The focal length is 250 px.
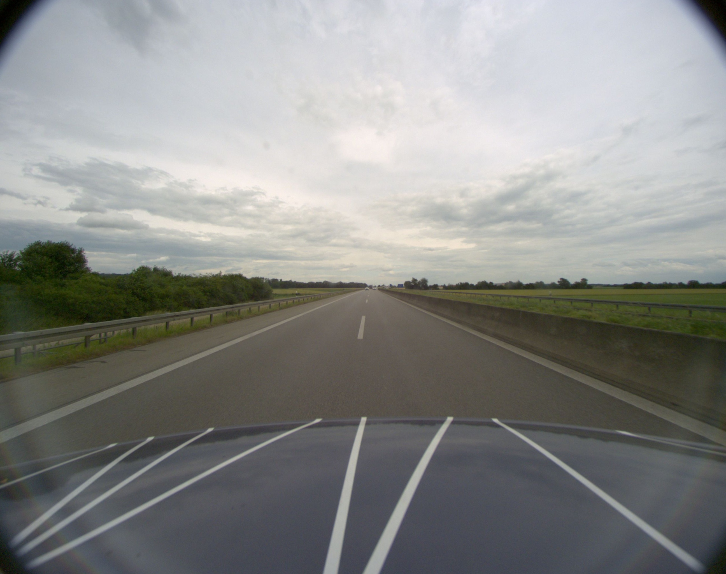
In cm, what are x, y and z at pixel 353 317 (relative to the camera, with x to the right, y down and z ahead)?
(-60, 150, 1393)

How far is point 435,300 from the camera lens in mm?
14993

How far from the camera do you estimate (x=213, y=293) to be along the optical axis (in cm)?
4328

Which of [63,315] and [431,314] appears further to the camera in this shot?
[63,315]

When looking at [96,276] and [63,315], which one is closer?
[63,315]

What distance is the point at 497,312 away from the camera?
775 cm

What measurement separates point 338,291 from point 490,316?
49.4m

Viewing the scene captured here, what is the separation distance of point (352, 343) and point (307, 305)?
16604mm

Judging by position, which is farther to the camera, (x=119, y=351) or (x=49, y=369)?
(x=119, y=351)

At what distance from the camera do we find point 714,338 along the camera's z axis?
12.2ft

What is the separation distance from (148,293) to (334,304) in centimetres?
2430

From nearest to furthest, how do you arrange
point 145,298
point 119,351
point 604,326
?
point 604,326, point 119,351, point 145,298

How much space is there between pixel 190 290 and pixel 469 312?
41.9 metres

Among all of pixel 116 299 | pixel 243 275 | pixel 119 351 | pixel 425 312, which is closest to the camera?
pixel 119 351

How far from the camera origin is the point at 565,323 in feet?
18.9

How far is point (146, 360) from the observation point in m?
6.33

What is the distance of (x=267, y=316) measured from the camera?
15567mm

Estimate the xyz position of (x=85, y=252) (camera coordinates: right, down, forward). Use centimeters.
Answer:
(-4226, -564, 3868)

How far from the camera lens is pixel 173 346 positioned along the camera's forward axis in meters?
7.77

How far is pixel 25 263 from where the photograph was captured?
33685 millimetres

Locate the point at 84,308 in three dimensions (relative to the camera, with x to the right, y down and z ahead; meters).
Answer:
(-26.23, 1.70, 23.86)

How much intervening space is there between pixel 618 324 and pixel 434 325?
577 cm

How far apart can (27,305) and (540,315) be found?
36.7 meters
